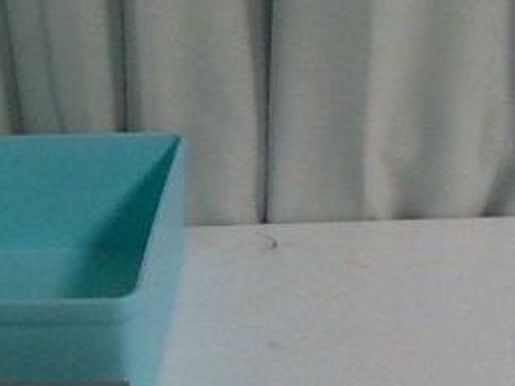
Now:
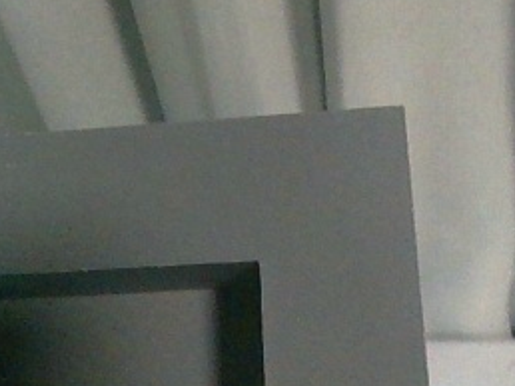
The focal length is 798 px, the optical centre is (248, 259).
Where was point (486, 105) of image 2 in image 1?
[231, 13]
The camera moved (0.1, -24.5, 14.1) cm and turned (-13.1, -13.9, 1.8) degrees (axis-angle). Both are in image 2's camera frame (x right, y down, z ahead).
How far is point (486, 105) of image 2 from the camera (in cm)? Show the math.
In image 1: (231, 13)
Lens distortion: small
With the camera's turn undone = (231, 13) rotated by (13.1, 13.9, -1.8) degrees = (425, -219)
Disparity in y = -219 − 105 = -324 px
Pixels from centre = -219 − 259 = -478 px
Depth = (focal length × move down − pixels from centre × move ahead) / disparity = (798 × (-24.5) − (-478) × 14.1) / (-324) = (-19551 − (-6739.8)) / (-324) = -12811.2 / (-324) = 39.5 cm
